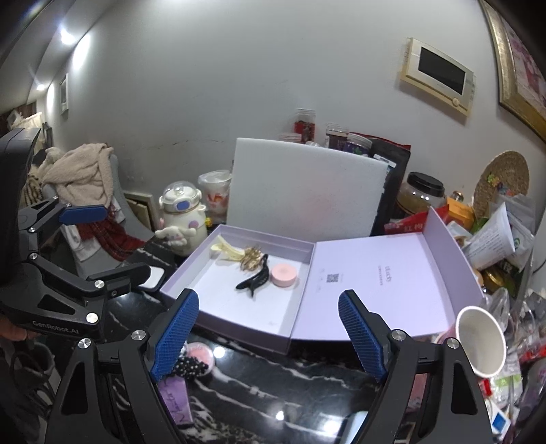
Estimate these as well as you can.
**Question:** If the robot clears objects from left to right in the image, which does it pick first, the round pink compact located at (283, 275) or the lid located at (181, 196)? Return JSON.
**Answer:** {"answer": "the lid"}

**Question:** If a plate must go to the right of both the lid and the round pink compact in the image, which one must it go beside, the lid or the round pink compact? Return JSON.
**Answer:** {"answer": "the round pink compact"}

